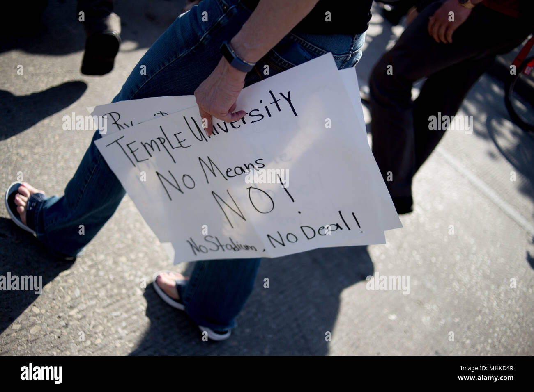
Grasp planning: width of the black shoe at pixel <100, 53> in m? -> Best guess: 0.11 meters.
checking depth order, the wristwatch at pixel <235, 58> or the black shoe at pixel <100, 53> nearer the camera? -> Going with the wristwatch.
